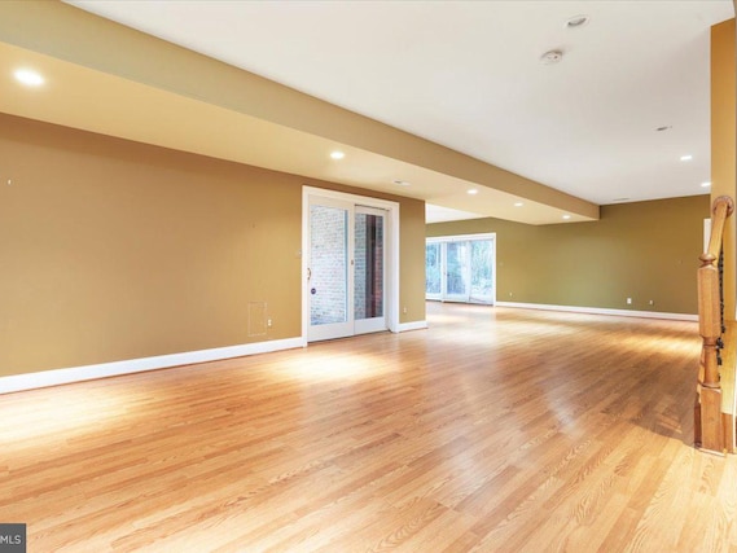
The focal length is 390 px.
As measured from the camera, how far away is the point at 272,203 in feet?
17.2

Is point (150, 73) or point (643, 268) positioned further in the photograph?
point (643, 268)

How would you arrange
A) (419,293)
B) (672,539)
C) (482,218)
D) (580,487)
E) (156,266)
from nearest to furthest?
(672,539) < (580,487) < (156,266) < (419,293) < (482,218)

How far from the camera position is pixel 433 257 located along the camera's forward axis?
44.8ft

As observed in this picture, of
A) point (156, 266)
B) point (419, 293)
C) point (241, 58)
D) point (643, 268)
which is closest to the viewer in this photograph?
point (241, 58)

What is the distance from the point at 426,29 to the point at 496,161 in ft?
11.8

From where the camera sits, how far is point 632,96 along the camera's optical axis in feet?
12.5

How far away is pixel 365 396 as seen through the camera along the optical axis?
3.40 meters

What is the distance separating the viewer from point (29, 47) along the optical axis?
2.24 metres

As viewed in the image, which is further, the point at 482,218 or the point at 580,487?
the point at 482,218

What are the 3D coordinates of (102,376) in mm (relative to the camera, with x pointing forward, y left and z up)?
(3824, 2672, -1003)

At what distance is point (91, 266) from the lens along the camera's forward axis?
376 centimetres

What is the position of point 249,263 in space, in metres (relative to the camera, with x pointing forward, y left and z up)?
(5.01, 1.55, 0.17)

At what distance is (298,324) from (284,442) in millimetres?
3148

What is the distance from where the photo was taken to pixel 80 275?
3.70 m

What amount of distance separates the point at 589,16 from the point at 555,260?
29.4ft

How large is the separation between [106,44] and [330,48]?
1.50 m

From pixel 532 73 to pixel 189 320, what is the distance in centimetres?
422

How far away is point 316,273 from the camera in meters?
5.95

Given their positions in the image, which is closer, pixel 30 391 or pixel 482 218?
pixel 30 391

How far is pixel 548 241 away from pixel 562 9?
914 centimetres

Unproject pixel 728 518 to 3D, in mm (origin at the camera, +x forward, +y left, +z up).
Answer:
(1780, -1561, -1053)

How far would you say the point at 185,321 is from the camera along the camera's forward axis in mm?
4419
